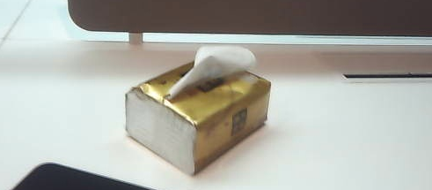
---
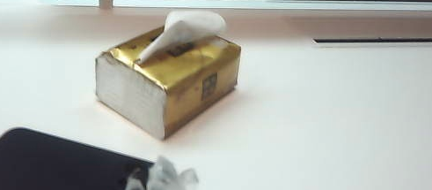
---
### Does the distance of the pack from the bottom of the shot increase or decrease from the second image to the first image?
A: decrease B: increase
A: decrease

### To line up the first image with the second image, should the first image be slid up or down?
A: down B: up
B: up

